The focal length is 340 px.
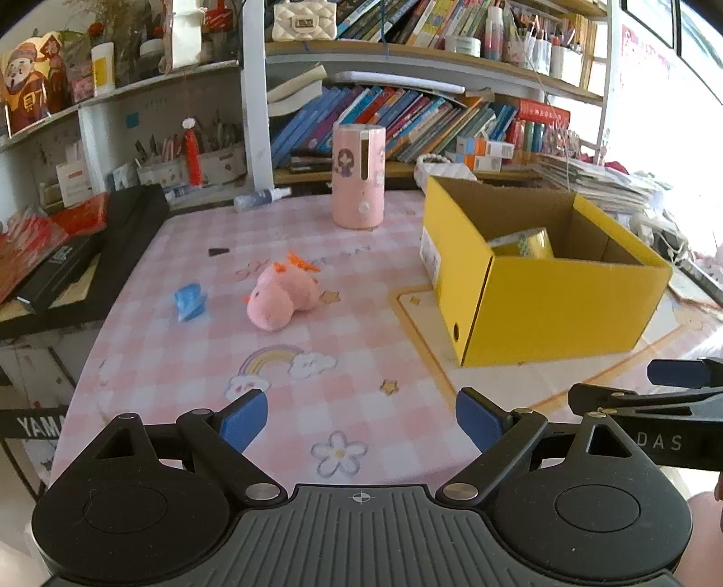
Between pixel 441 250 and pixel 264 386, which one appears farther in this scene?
pixel 441 250

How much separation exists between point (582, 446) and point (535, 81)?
0.911m

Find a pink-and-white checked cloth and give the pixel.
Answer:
(190, 343)

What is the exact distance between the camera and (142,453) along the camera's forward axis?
64 mm

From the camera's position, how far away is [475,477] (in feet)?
0.210

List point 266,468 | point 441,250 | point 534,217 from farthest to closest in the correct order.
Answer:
point 534,217 → point 441,250 → point 266,468

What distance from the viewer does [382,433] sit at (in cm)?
24.8

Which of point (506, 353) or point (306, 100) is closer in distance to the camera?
point (506, 353)

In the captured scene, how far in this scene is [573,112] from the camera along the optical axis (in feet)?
2.881

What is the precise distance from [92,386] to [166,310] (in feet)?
0.441

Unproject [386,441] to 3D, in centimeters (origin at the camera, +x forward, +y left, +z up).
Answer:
(24.2, -1.7, -9.8)

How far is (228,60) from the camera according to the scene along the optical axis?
52.3 centimetres

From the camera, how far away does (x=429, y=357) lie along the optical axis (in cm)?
31.3

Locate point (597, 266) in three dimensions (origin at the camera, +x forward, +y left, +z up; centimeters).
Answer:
(23.3, -19.7, 3.8)

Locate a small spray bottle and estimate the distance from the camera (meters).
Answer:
(260, 199), 0.602 meters

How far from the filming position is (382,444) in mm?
239

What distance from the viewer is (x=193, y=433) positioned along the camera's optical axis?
0.079 metres

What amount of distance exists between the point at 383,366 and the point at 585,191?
64.8cm

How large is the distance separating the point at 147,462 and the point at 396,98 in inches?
31.56
